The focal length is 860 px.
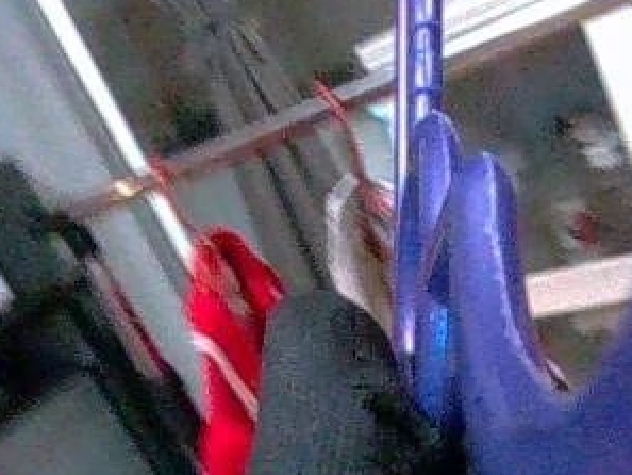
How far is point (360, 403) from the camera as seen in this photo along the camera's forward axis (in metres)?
0.072

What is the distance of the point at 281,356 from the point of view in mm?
83

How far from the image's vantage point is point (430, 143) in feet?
0.372

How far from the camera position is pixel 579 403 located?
6.7 centimetres

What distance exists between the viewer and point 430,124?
0.376 feet

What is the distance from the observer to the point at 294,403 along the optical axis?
0.239ft

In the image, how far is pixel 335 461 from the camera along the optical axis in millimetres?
67

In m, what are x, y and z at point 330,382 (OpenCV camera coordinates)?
(0.001, 0.012, 0.074)

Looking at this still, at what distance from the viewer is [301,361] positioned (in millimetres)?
79

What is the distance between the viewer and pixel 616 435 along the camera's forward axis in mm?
65
